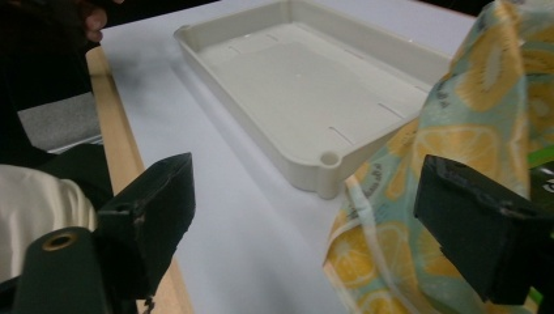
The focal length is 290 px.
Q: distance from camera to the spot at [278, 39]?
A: 16.5 in
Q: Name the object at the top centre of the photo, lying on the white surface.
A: A shallow off-white plastic tray
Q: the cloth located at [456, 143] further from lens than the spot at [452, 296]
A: Yes
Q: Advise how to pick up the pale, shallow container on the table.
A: Grip it by one of its raised side walls and lift slowly, keeping it level.
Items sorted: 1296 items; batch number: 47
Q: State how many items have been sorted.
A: 1296 items
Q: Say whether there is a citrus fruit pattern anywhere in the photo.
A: Yes, there is.
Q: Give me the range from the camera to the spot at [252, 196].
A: 8.9 in
